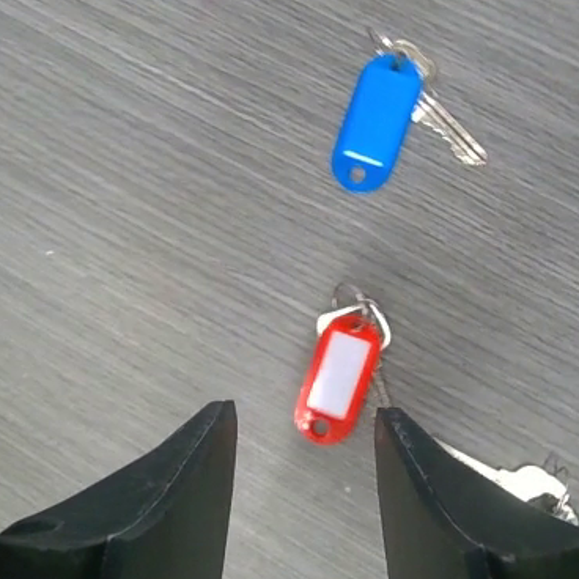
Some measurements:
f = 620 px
[request] Would you need to add to the blue key seen at <387, 88>'s x-coordinate to reach the centre's x?
[reply] no
[request] If you were moving the blue key seen at <387, 88> instead, would you move it right or left, as the camera sees it, to put it dead centre?
[reply] left
[request] Which of the red-headed key seen at <350, 345> or the blue key seen at <387, 88> survives longer if the picture is cropped upward from its bottom?
[reply] the blue key
